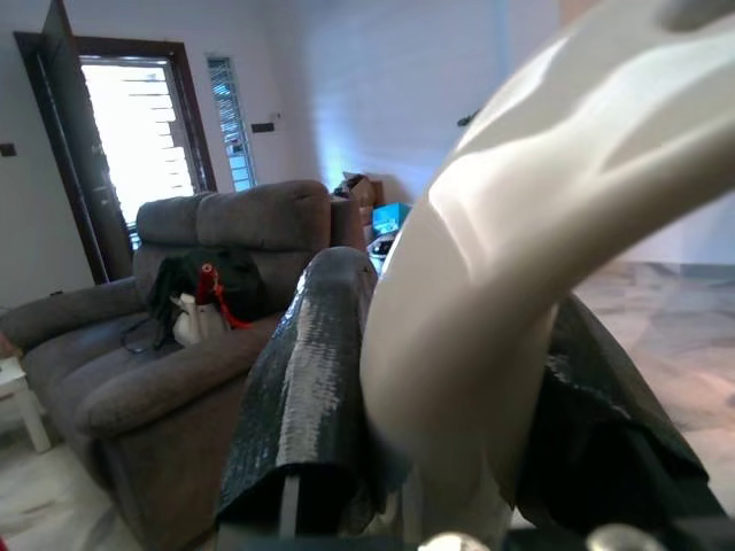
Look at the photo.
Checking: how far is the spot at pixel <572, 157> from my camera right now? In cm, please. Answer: Somewhere near 6.2 cm.
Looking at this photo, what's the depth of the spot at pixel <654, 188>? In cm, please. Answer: It's 6.0 cm away.
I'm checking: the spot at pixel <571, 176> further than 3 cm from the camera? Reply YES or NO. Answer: YES
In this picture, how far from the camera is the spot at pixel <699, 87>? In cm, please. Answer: Approximately 5.6 cm.
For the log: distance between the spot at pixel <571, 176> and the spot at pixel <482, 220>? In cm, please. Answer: I get 1.3 cm.
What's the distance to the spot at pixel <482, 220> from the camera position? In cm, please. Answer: Somewhere near 6.9 cm.
